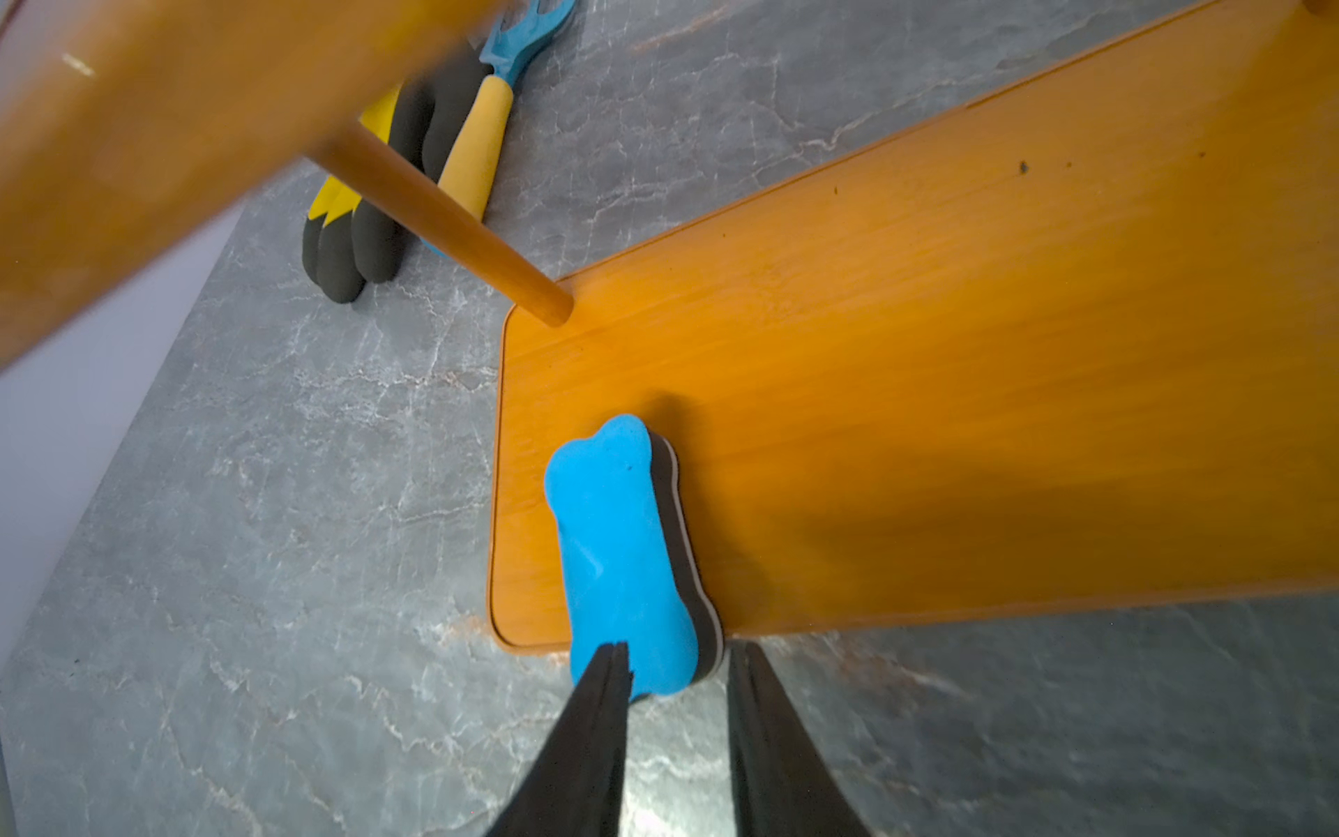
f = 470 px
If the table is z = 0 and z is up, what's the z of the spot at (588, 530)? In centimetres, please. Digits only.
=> 3.2
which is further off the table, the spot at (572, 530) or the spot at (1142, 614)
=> spot at (572, 530)
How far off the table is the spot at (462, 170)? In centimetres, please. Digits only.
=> 1.9
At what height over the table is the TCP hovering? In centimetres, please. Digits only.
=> 4.9
